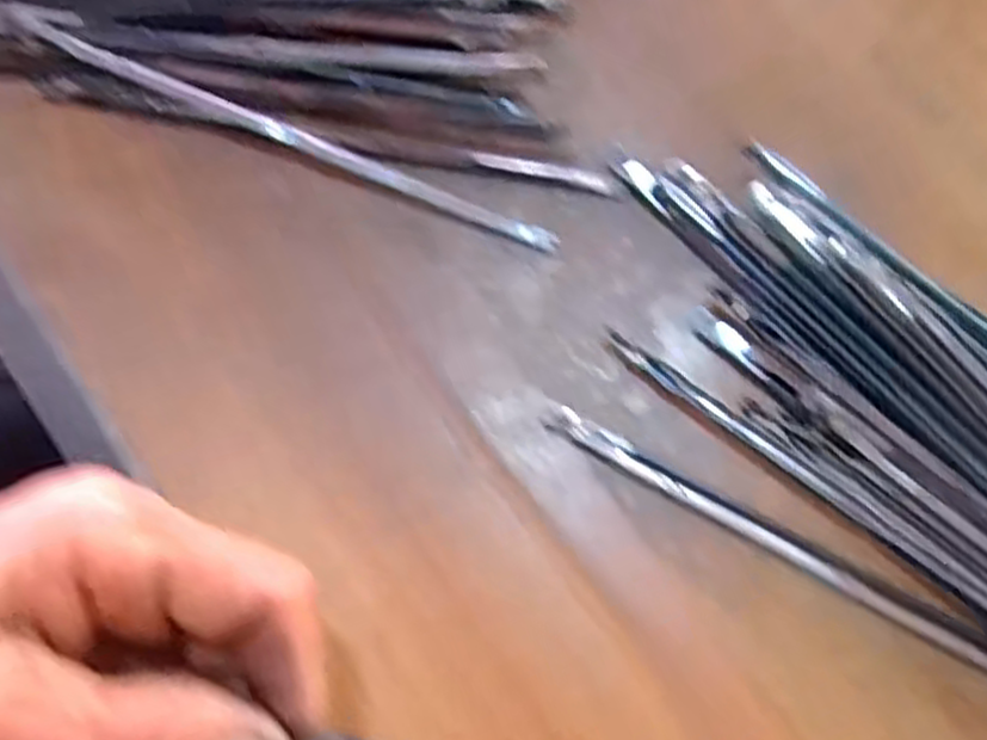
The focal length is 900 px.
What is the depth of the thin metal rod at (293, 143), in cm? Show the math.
Edge pixels: (22, 24), (557, 250)
Physical size ≈ 18.3 cm
Size in the image = sqrt((557 - 22)^2 + (250 - 24)^2) = 581 px
Distance = focal length * physical size / size in the image = 900 * 18.3 / 581 = 28.3 cm
